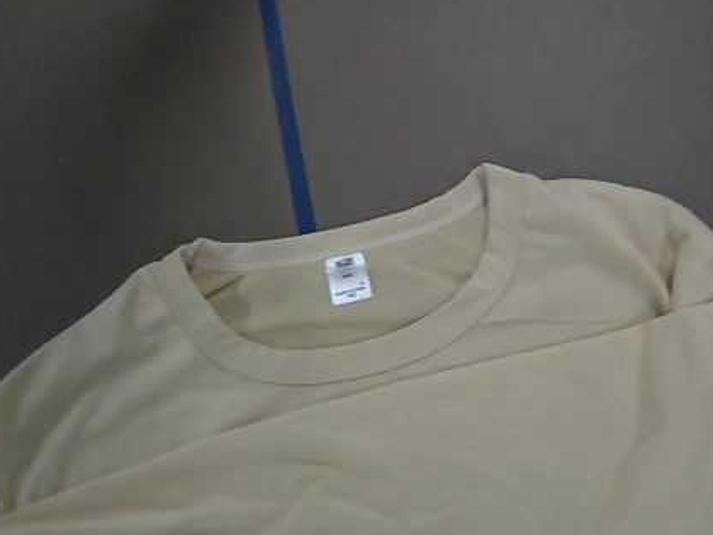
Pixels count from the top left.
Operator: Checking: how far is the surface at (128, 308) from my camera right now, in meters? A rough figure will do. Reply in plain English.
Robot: The depth of the surface at (128, 308) is 0.42 m.
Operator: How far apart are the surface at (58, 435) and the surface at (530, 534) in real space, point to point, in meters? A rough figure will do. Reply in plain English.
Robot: Straight-line distance, the surface at (58, 435) to the surface at (530, 534): 0.24 m.
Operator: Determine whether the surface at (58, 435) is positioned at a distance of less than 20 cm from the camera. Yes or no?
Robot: No.
